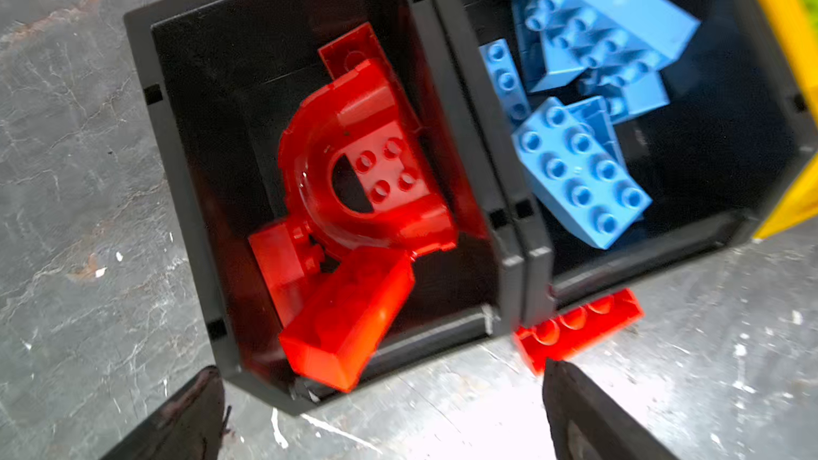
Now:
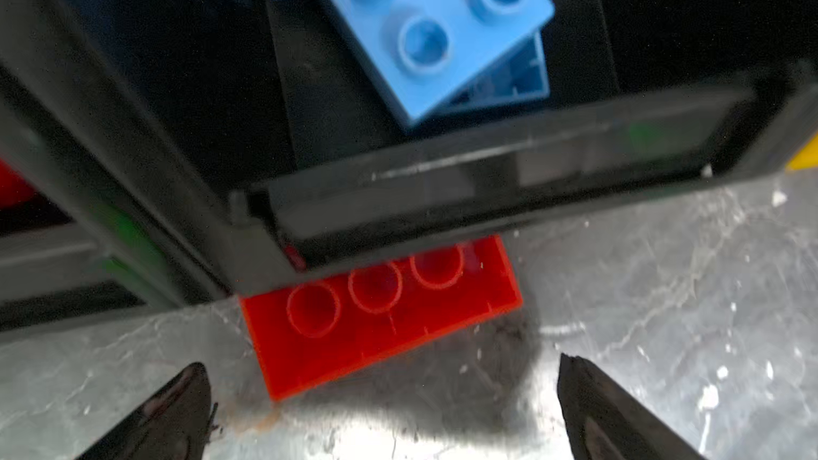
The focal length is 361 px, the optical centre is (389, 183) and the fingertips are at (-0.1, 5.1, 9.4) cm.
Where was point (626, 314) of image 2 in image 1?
[687, 312]
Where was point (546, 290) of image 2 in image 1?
[646, 305]
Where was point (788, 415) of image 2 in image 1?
[783, 353]
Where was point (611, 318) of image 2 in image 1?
[680, 315]
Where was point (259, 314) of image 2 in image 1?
[524, 337]
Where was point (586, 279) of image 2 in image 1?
[664, 296]
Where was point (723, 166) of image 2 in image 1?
[725, 242]
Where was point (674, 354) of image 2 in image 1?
[717, 330]
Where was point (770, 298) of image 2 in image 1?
[762, 292]
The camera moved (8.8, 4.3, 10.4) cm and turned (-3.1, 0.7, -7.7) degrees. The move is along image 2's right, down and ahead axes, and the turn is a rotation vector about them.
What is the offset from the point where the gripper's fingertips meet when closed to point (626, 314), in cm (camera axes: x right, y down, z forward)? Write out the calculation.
Match in image 1: (687, 312)
Lens distortion: small, but non-square pixels can throw off triangulation
Depth ≈ 10.9 cm
Right of the camera ≈ 7.2 cm
Down from the camera ≈ 3.7 cm
From the fingertips = (right, down, depth) − fingertips = (7.2, 3.7, 10.9) − (-0.1, 5.1, 9.4) = (7.3, -1.4, 1.5) cm
Between the fingers? no
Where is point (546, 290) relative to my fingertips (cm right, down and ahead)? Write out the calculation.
Match in image 1: (646, 305)
Lens distortion: small
With the camera's turn undone = (646, 305) rotated by (3.1, -0.7, 7.7) degrees = (618, 315)
Shift in x = 618 − 546 = 72 px
Pixels from centre = 618 − 389 = 229 px
Depth = (focal length × move right − pixels from centre × move ahead) / shift = (361 × 8.8 − 229 × 10.4) / 72 = (3176.8 − 2381.6) / 72 = 795.2 / 72 = 11.0 cm
Right of the camera ≈ 4.8 cm
Down from the camera ≈ 3.1 cm
From the fingertips = (right, down, depth) − fingertips = (4.8, 3.1, 11.0) − (-0.1, 5.1, 9.4) = (4.9, -2.0, 1.6) cm
Between the fingers? no
